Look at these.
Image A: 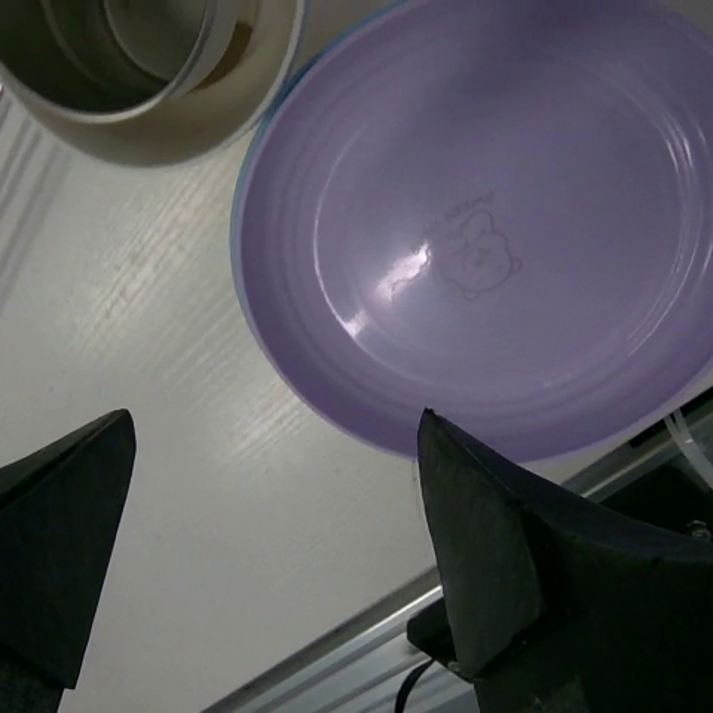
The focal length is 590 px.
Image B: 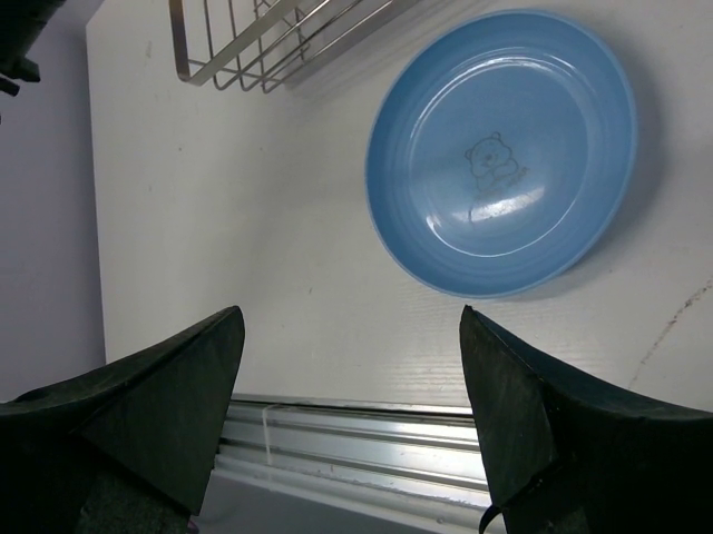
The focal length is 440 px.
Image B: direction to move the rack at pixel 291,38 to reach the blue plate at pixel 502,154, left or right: right
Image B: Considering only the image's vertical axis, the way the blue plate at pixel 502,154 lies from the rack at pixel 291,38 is down.
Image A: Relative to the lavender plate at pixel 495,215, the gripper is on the left.
